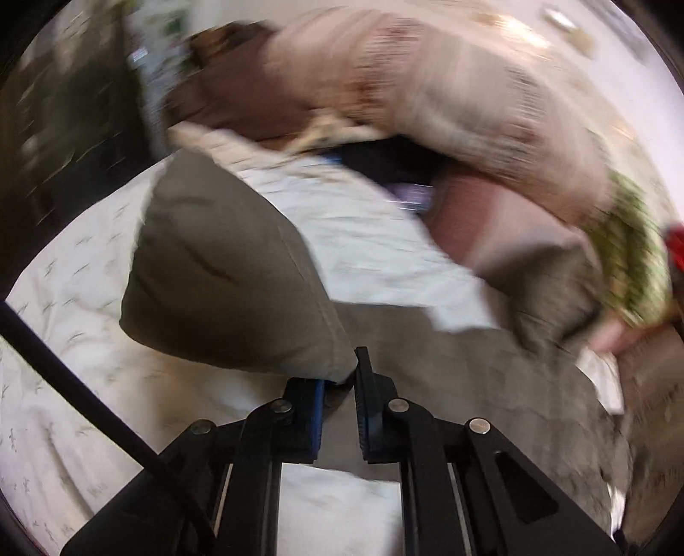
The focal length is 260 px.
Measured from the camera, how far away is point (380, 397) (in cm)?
8.4

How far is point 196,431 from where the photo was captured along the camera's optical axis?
6.1 cm

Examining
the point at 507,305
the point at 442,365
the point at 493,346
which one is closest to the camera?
the point at 442,365

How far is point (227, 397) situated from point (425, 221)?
0.479 m

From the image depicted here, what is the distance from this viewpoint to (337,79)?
1.179 feet

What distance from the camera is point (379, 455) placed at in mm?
63

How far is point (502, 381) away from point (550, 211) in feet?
1.327

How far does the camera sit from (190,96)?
350mm

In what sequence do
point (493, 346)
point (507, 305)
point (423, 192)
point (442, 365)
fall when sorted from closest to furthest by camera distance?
point (442, 365), point (493, 346), point (507, 305), point (423, 192)

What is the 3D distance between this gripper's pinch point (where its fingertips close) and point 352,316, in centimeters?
17.3

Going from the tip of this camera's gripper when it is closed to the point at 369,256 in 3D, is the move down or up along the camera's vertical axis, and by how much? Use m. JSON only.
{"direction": "up", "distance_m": 0.077}

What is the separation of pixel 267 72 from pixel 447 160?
1.289 feet

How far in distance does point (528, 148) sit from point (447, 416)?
455 mm

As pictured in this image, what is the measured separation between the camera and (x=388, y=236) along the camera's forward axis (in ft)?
1.355

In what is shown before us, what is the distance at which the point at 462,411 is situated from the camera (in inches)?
9.61

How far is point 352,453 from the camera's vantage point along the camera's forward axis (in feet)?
0.609

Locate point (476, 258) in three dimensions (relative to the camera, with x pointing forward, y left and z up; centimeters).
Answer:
(47.5, -27.2, 5.6)

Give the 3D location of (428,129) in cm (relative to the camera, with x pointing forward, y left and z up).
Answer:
(38.7, -15.6, 27.6)

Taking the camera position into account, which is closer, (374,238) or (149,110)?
(374,238)

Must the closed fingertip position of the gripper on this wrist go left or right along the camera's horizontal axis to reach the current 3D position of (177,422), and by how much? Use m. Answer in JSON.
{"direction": "left", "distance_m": 0.138}

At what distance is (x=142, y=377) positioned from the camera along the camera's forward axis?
0.590 ft

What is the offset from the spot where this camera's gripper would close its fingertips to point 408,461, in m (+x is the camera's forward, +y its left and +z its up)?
(-0.076, -0.018, -0.010)

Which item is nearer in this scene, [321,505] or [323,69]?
[321,505]

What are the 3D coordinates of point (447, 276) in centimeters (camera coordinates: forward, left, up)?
(41.7, -17.9, 1.8)

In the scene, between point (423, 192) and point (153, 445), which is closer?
point (153, 445)

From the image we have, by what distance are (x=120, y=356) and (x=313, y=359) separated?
0.735 feet

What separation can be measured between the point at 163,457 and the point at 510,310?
0.503 metres
